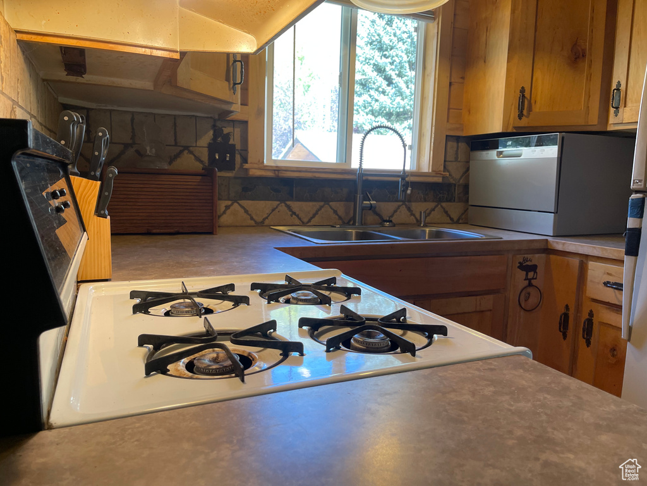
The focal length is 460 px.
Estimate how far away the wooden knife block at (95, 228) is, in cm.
102.8
